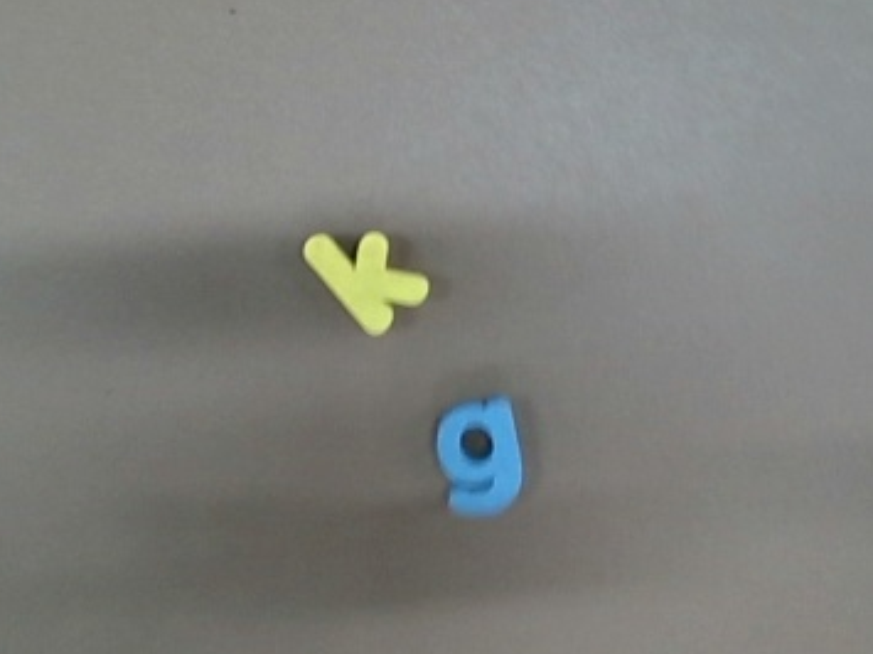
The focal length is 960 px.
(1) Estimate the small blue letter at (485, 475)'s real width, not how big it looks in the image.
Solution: approximately 2.4 cm
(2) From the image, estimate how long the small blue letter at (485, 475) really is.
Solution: approximately 3.5 cm
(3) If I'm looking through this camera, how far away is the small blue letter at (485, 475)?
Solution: approximately 28.0 cm
